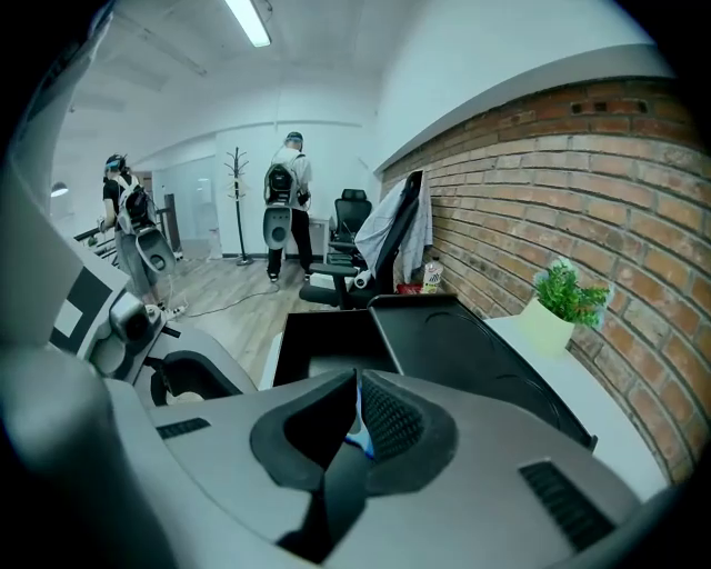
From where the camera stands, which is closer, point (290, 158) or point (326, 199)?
point (290, 158)

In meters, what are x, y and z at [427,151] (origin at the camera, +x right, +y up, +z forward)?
(0.496, 0.952, 0.952)

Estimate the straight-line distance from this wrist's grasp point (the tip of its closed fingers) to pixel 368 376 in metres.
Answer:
0.017

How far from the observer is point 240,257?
2.433 meters

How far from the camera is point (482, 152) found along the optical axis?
506 millimetres

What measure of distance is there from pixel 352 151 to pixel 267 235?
1686mm

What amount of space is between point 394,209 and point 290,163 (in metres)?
1.204

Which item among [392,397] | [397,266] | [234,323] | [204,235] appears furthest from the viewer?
[204,235]

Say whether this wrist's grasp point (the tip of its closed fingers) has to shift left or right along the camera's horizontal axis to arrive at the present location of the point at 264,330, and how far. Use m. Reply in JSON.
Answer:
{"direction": "left", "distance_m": 0.728}

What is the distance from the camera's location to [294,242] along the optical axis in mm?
2499

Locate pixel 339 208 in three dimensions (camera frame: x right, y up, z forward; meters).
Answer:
(-0.258, 1.087, 2.229)

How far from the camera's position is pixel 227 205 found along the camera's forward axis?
204.8 cm

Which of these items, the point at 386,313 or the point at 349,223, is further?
the point at 349,223

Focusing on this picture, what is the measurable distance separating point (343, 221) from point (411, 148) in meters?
1.389

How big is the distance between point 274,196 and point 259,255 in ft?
4.233

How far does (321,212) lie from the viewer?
233.0cm

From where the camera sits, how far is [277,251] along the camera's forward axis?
6.135 feet

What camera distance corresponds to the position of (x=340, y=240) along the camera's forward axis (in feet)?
6.769

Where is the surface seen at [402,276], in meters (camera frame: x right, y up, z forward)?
(0.284, 0.056, 1.026)

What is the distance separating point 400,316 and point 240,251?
9.863 feet

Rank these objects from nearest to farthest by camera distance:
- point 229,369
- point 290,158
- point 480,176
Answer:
point 229,369 → point 480,176 → point 290,158

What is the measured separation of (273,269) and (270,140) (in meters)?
1.886

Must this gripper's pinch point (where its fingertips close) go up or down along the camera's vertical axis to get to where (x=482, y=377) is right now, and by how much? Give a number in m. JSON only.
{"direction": "down", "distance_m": 0.030}

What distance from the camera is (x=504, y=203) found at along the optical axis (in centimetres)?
45.2

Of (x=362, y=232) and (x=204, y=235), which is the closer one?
(x=362, y=232)

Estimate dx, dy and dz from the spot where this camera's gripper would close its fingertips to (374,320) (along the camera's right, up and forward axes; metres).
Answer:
(0.026, 0.014, 0.074)

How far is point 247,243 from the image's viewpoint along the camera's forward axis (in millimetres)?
2339
